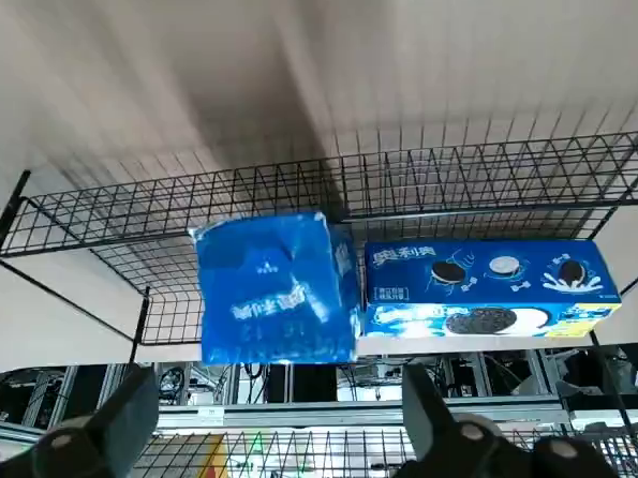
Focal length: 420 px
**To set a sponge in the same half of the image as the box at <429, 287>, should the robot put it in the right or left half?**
right

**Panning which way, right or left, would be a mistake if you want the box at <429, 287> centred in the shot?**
left

